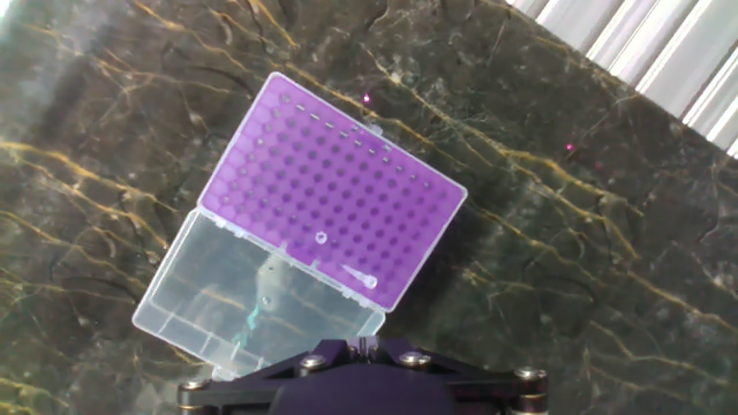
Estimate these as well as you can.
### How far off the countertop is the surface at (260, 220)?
Measured up from the countertop, the surface at (260, 220) is at 4 centimeters.

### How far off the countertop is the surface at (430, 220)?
Measured up from the countertop, the surface at (430, 220) is at 4 centimeters.

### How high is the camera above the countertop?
The lens's height over the countertop is 32 centimeters.

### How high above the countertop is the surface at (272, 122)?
Measured up from the countertop, the surface at (272, 122) is at 4 centimeters.

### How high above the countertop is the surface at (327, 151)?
Relative to the countertop, the height of the surface at (327, 151) is 4 centimeters.

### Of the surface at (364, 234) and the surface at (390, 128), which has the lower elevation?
Of the surface at (364, 234) and the surface at (390, 128), the surface at (390, 128) is lower.

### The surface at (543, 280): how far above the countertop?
The surface at (543, 280) is 0 centimeters above the countertop.

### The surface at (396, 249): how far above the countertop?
Relative to the countertop, the height of the surface at (396, 249) is 4 centimeters.

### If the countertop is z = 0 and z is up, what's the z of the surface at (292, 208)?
The surface at (292, 208) is 4 centimeters above the countertop.

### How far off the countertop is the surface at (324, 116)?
Relative to the countertop, the height of the surface at (324, 116) is 4 centimeters.

